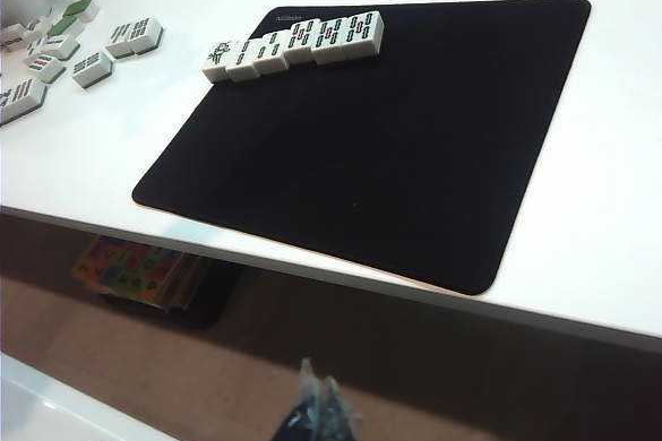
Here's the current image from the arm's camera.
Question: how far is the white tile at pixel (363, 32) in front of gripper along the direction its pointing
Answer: 425 millimeters

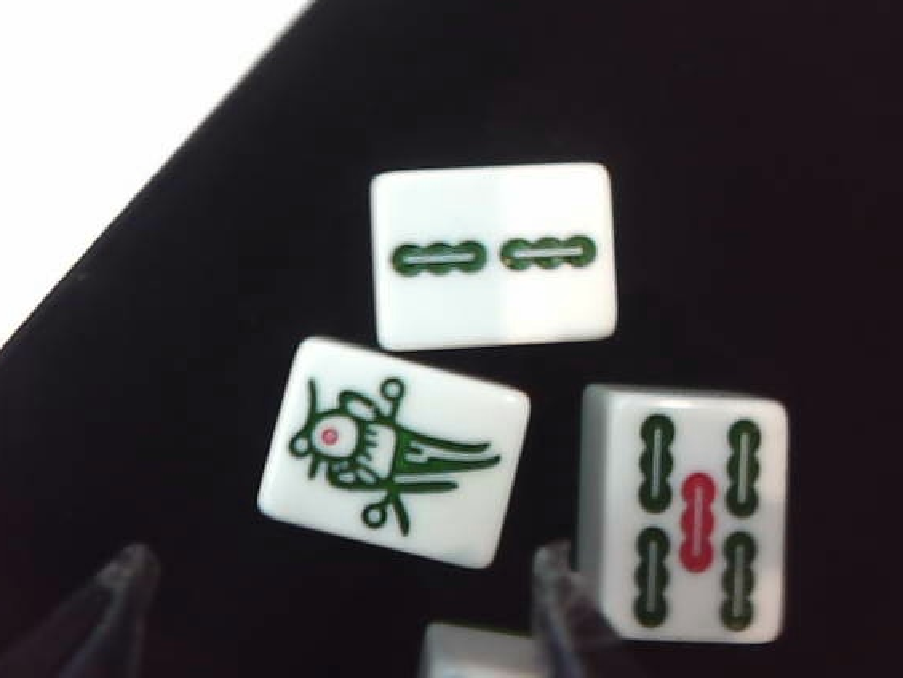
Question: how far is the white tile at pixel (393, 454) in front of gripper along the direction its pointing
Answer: 35 millimeters

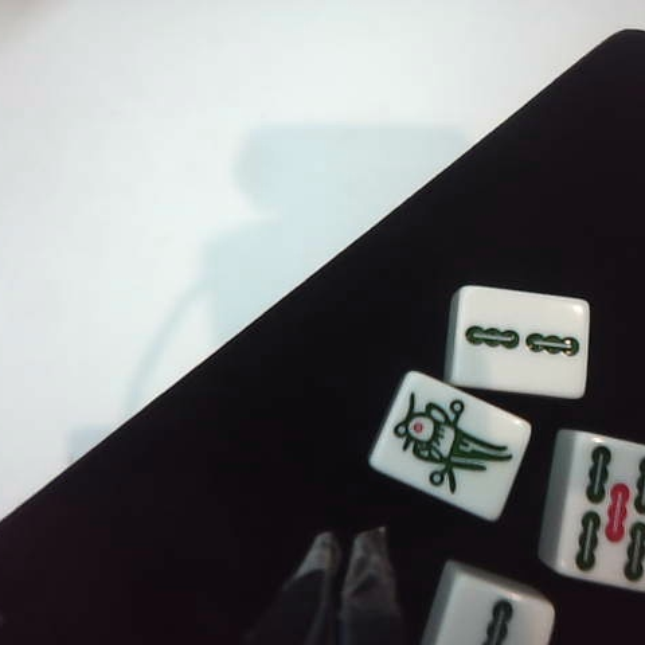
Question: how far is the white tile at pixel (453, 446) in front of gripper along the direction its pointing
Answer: 82 millimeters

